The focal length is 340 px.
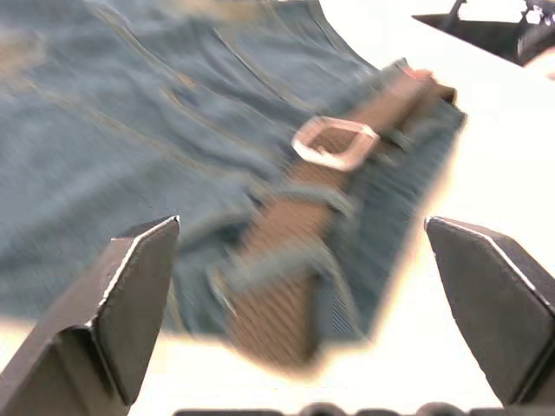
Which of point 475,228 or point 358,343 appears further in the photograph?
point 358,343

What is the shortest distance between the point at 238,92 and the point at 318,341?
20.8cm

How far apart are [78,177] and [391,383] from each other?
0.604 feet

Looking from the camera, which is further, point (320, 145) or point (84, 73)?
point (84, 73)

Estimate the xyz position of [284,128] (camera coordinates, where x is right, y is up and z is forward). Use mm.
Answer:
(8, 55, 253)

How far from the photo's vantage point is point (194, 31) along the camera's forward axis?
33.9 cm

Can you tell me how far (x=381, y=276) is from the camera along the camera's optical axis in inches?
6.72

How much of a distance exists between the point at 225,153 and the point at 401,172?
0.117 meters

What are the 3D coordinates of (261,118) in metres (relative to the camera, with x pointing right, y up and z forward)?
(-0.010, 0.064, 0.257)

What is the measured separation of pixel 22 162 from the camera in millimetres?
184

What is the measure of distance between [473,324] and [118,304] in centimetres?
8.2

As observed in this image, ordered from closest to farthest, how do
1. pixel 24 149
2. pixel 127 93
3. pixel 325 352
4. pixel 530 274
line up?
pixel 530 274, pixel 325 352, pixel 24 149, pixel 127 93

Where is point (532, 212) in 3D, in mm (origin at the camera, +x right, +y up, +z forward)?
(191, -7, 245)

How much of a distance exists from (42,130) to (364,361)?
0.715ft

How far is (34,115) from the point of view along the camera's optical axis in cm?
21.0

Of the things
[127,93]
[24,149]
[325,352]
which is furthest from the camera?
[127,93]

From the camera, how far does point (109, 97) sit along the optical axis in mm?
236

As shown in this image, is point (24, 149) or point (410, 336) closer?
point (410, 336)

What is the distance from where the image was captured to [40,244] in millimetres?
152

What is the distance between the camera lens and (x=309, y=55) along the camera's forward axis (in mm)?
366

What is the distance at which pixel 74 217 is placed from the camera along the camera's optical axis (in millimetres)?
166

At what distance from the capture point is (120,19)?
31.4 cm

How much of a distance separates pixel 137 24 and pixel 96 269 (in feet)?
1.046
